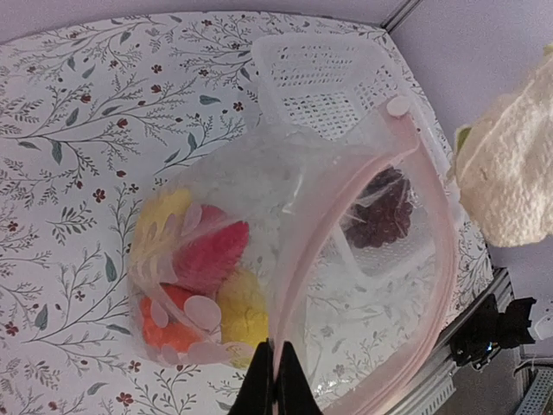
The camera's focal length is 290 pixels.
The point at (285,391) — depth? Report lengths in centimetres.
about 6 centimetres
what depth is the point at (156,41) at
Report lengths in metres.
about 0.41 metres
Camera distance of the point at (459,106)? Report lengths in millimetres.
about 608 millimetres
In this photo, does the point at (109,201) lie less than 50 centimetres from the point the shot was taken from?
yes
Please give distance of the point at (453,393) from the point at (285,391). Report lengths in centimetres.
about 60 centimetres
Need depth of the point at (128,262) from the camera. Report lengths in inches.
about 12 inches
